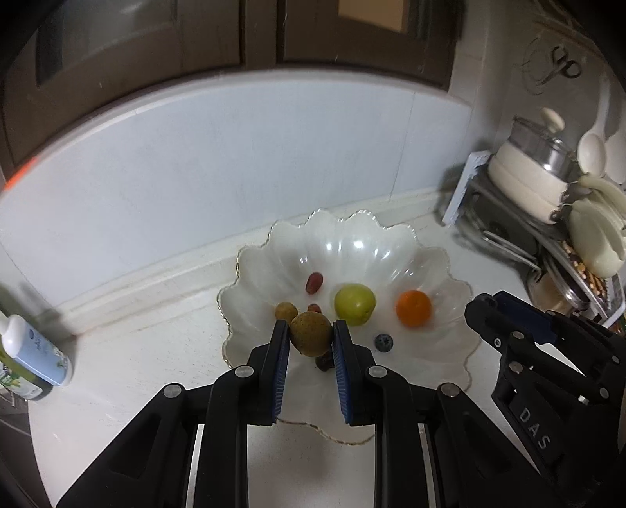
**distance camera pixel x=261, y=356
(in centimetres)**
Approx. 8.9 cm

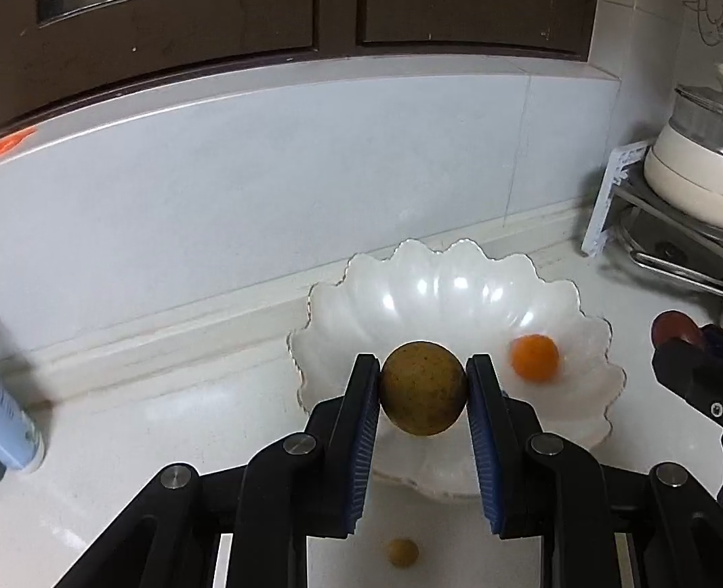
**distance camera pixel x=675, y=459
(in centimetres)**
Approx. 28.5 cm

